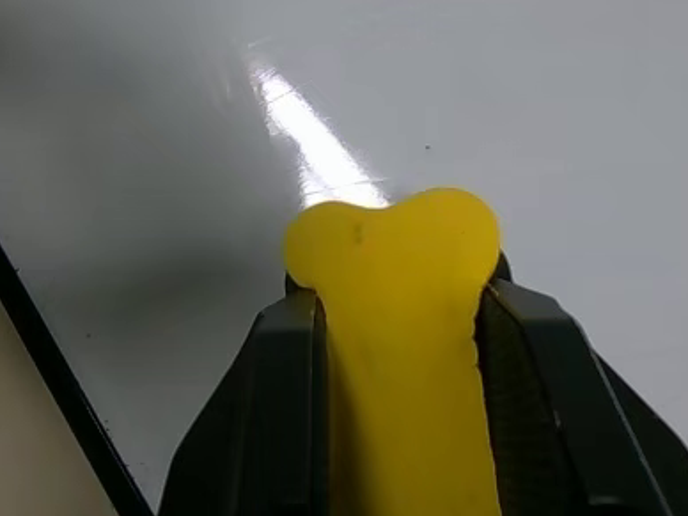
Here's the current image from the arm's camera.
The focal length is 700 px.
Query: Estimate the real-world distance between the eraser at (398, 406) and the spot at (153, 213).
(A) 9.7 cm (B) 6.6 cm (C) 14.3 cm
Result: B
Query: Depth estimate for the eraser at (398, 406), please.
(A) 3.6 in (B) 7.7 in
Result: A
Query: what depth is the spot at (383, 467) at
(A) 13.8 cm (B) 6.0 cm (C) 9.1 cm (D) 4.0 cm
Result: C
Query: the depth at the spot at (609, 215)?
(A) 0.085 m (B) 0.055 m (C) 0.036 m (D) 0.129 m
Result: D
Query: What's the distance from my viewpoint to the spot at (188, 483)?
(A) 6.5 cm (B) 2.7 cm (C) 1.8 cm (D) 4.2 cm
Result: A
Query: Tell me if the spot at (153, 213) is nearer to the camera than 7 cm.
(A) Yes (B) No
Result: B
